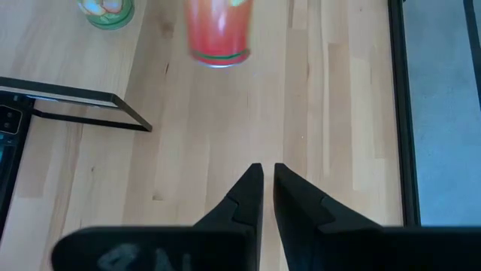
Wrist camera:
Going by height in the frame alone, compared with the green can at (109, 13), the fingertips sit lower.
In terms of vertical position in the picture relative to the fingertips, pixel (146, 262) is further down.
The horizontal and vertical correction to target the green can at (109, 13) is 178 mm to the left and 92 mm up.
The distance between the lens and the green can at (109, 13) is 311 mm.
